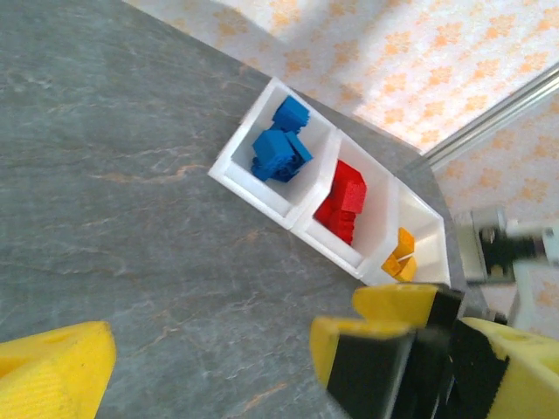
Estimate the camera's range to the surface at [332, 367]. Round it.
18 centimetres
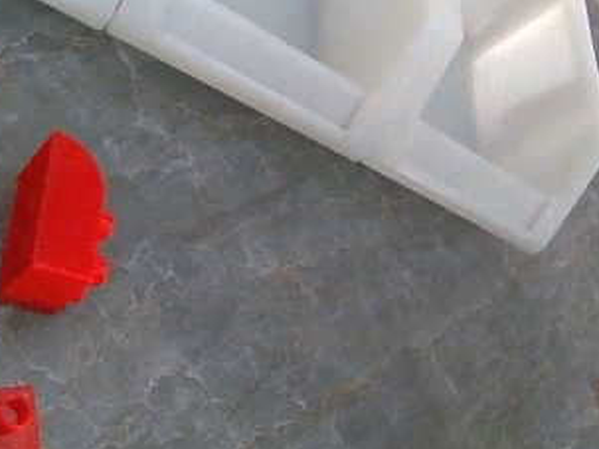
Estimate the camera's range to the surface at [522, 252]. Round it.
44 centimetres
